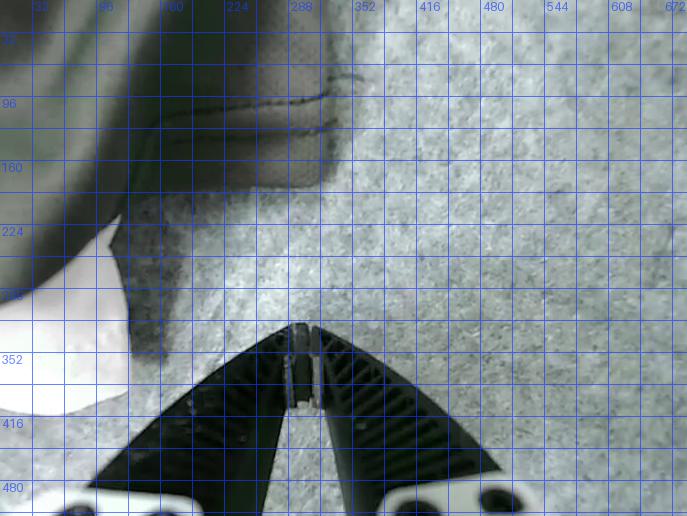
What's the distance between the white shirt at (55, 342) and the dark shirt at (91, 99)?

~5.1 cm

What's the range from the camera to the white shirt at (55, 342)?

~10.0 cm

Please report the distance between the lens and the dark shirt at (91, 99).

~7.4 cm

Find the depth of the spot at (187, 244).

~12.3 cm

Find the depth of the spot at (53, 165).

~7.1 cm

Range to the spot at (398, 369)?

~13.1 cm

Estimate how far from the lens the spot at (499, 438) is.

~13.6 cm

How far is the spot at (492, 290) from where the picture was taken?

~12.7 cm

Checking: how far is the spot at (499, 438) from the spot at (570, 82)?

~8.7 cm

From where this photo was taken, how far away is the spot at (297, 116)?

~10.6 cm

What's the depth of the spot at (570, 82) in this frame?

~11.7 cm

